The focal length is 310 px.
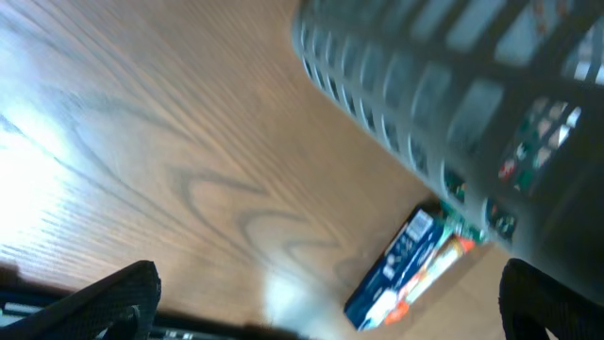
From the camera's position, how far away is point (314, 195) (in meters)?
0.412

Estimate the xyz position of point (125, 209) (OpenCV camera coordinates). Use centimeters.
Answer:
(-17.0, 3.7, 29.0)

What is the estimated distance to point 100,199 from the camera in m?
0.274

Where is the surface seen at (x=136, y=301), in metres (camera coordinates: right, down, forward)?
(-0.048, 0.037, 0.086)

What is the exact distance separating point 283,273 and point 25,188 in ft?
1.083

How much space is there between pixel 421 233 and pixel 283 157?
0.318 meters

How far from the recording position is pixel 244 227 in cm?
37.8

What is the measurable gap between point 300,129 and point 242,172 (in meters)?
0.080

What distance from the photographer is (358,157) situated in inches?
16.35

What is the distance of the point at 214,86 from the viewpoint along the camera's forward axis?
0.892 ft

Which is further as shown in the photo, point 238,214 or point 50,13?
point 238,214

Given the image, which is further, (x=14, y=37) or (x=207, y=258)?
(x=207, y=258)

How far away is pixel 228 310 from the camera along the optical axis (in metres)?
0.449

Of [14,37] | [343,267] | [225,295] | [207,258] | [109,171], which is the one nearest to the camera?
[14,37]

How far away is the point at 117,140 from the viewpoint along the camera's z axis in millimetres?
255

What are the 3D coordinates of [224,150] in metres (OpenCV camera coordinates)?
(-0.081, -0.020, 0.309)

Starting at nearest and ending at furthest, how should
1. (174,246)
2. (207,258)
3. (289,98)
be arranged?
(289,98) → (174,246) → (207,258)

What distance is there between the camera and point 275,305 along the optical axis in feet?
1.650

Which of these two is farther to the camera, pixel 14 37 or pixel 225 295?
pixel 225 295

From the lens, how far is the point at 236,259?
0.400 meters

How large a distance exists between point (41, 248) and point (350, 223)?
377 millimetres

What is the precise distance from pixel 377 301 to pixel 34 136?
1.818 feet

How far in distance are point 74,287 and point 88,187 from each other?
121mm
